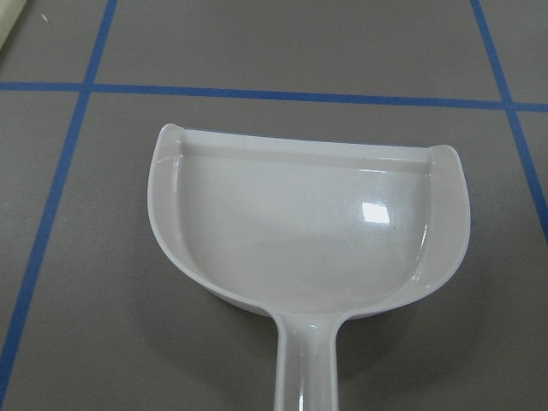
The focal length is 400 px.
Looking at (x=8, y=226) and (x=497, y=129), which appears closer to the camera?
(x=8, y=226)

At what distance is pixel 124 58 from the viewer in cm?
41.3

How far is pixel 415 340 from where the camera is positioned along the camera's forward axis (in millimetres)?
285

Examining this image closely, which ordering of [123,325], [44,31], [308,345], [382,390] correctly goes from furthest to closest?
[44,31] → [123,325] → [382,390] → [308,345]

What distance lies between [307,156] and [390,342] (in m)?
0.161

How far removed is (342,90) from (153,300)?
26.0 centimetres

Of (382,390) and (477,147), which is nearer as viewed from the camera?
(382,390)

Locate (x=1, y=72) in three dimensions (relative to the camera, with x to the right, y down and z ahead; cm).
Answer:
(-27.9, -13.9, 40.5)

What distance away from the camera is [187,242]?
0.299 m

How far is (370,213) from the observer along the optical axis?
1.053ft

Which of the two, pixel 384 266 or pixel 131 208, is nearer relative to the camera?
pixel 384 266

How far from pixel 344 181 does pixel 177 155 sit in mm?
142

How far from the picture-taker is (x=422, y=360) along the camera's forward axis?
0.279 metres

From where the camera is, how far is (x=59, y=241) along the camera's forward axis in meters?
0.321

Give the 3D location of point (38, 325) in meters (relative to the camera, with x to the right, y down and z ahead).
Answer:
(-0.173, 0.086, 0.291)

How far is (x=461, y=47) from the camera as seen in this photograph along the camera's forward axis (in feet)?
1.364

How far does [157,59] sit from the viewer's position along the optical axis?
0.412 m

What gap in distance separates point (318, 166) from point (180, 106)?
0.150 metres

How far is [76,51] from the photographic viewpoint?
16.42 inches

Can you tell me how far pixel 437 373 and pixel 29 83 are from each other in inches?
17.63

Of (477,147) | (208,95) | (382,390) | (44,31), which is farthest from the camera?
(44,31)

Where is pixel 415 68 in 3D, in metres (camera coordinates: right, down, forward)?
(0.143, -0.141, 0.403)

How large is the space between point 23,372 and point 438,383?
288mm
